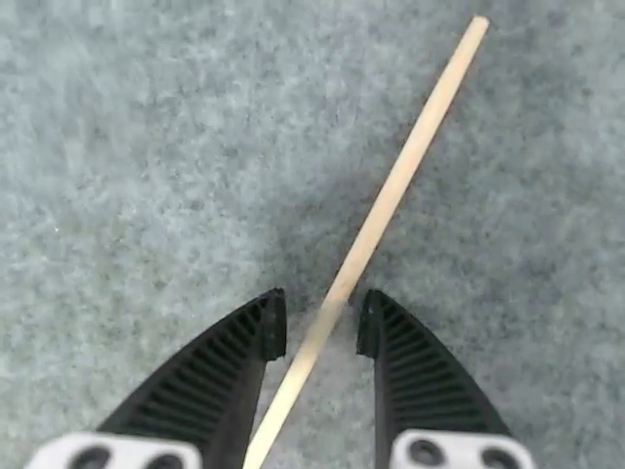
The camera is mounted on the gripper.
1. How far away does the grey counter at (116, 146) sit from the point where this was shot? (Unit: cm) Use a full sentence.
The range from the camera to the grey counter at (116, 146) is 14.5cm.
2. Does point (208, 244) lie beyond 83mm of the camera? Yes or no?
Yes
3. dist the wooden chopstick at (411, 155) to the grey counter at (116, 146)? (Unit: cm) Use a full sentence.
The 3D distance between the wooden chopstick at (411, 155) and the grey counter at (116, 146) comes to 9.5cm.
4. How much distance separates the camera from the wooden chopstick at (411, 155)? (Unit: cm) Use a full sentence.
In this image, the depth of the wooden chopstick at (411, 155) is roughly 13.7cm.
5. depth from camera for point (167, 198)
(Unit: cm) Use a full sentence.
In this image, the depth of point (167, 198) is roughly 14.5cm.
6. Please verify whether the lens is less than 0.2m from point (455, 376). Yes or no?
Yes
